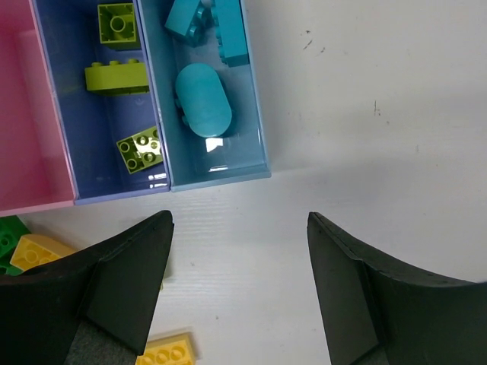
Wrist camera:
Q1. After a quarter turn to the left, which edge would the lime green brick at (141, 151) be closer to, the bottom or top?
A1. bottom

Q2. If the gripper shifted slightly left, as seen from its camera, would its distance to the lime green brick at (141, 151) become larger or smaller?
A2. smaller

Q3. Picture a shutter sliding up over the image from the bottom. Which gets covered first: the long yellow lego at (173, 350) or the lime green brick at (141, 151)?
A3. the long yellow lego

